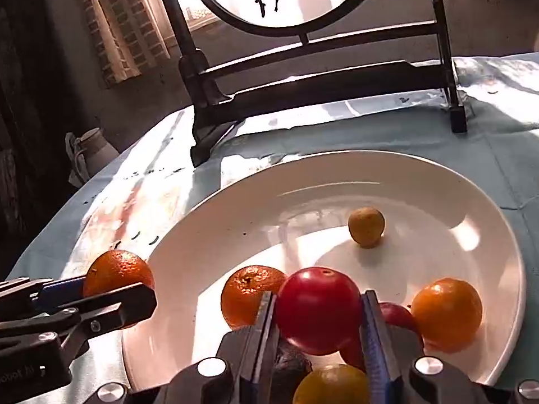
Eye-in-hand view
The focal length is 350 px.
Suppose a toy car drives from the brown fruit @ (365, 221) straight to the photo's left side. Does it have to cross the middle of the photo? Yes
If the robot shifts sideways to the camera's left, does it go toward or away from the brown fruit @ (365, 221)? Away from
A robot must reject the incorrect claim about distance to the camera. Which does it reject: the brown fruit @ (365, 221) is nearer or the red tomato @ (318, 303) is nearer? The brown fruit is nearer
